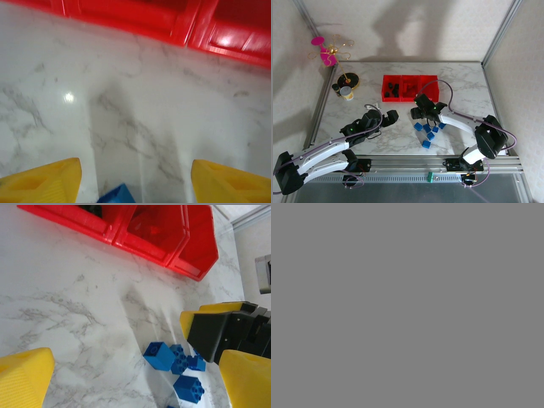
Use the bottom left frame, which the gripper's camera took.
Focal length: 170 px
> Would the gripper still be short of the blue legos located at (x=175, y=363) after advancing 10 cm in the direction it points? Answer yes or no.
yes
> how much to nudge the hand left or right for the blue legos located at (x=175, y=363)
Roughly 7.2 cm to the right.
